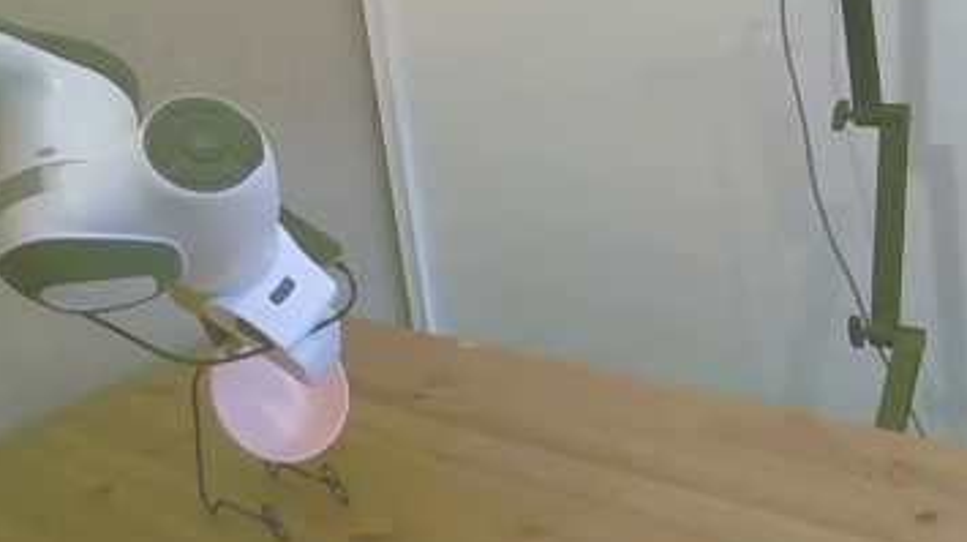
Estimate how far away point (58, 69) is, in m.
0.680
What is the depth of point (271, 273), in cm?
75.0
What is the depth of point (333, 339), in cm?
79.5
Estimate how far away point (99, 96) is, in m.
0.688
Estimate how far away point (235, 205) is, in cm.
64.1
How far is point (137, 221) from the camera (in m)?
0.638
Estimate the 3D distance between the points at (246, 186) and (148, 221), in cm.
6.2
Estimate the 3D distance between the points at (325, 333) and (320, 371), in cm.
3.6
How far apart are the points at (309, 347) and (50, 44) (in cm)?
27.2
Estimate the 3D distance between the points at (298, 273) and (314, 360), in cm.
6.9
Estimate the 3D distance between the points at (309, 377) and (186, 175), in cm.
22.8
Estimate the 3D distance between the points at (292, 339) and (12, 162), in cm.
21.9
